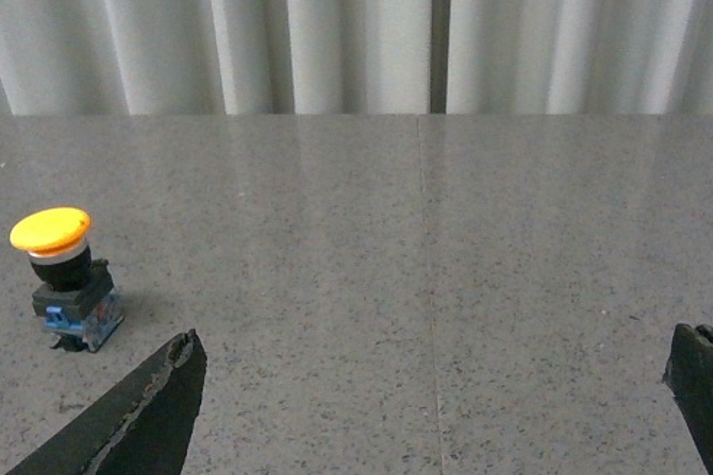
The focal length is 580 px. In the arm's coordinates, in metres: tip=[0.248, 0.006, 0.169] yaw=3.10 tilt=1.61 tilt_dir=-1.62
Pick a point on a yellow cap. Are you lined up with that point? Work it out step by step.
Yellow cap: at (48, 232)
Where the gripper would land if it went straight down: below the image
Gap right in the image ≈ -0.177 m
Gap up in the image ≈ 0.179 m
Image right, in the arm's axes = (cos(yaw), sin(yaw)) = (cos(3.10), sin(3.10)) = (-0.999, 0.042)
Image up, in the arm's axes = (-sin(yaw), cos(yaw)) = (-0.042, -0.999)
Move = gap right · image right + gap up · image up = -0.177 · (-0.999, 0.042) + 0.179 · (-0.042, -0.999) = (0.169, -0.186) m
Goal = tip + move = (0.248, 0.006) + (0.169, -0.186) = (0.417, -0.180) m
Length of the move = √(0.169² + (-0.186)²) = 0.251 m
Lined up (within 0.02 m)? 0.251 ≥ 0.02, so no
